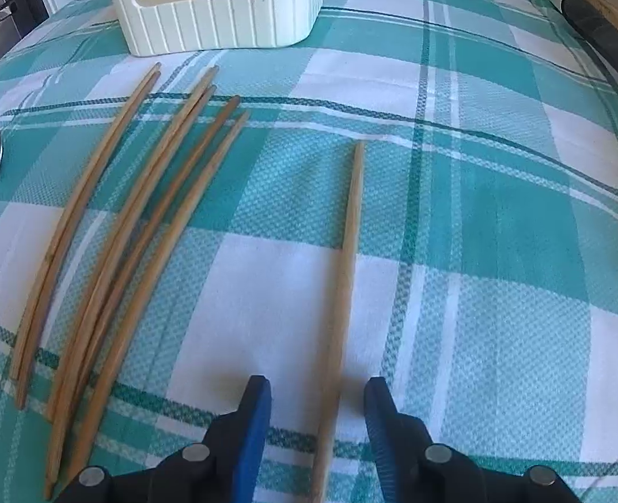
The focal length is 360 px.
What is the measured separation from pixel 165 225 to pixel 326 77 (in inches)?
5.49

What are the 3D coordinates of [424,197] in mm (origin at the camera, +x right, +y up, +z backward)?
(55, 27, -162)

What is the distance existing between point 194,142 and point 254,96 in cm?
5.0

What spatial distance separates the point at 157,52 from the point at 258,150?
16.3 cm

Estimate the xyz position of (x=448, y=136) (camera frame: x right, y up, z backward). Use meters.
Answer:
(0.078, 0.067, -0.183)

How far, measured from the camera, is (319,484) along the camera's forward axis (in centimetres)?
10.3

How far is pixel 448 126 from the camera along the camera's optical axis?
7.43 inches

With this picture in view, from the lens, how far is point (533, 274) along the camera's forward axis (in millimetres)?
141

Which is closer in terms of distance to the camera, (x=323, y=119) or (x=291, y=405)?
(x=291, y=405)

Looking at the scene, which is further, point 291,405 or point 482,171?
point 482,171

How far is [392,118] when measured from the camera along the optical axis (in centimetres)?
19.1

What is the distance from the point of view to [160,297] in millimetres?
138

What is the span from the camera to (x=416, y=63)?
0.225 metres

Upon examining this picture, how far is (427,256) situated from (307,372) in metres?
0.070

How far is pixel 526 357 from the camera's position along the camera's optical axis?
0.400 feet

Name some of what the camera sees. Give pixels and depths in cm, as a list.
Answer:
- single wooden chopstick (341, 308): 13.5 cm

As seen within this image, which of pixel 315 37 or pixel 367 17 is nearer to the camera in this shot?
pixel 315 37

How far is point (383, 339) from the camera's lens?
0.423ft
